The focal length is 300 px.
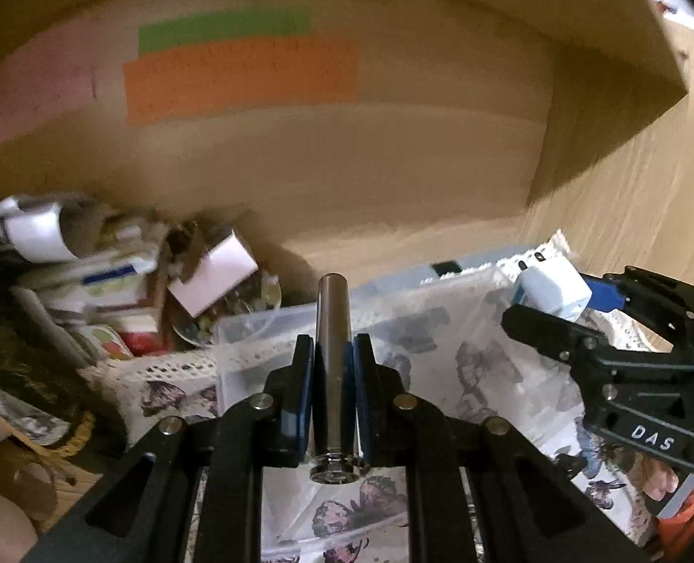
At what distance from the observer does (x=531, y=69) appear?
26.7 cm

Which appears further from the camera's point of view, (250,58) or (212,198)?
(212,198)

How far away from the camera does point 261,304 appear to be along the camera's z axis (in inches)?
9.99

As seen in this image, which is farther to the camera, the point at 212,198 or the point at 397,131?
the point at 397,131

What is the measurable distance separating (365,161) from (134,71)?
238 mm

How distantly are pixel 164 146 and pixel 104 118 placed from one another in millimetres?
66

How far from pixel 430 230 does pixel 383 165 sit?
124 mm

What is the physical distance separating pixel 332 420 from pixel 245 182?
0.763 ft

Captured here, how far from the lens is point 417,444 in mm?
64

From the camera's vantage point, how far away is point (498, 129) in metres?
0.316

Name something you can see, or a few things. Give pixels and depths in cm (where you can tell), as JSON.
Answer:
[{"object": "steel cylinder", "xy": [331, 358], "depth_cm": 11.0}, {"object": "clear plastic bin", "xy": [256, 328]}]

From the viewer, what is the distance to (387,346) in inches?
11.13

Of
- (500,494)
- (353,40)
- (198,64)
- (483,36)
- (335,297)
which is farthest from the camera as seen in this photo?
(483,36)

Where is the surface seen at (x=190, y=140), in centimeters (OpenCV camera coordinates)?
(-13.2, -12.0, 21.0)

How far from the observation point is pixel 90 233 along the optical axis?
0.563ft

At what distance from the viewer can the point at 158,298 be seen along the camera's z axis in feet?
0.643

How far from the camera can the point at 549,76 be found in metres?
0.278

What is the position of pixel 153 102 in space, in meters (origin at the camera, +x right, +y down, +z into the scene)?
(-0.157, -0.145, 0.175)
